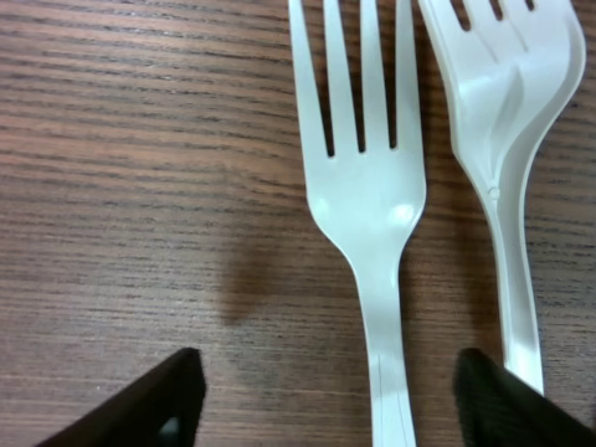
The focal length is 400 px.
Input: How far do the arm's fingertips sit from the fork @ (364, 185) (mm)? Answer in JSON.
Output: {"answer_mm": 43}
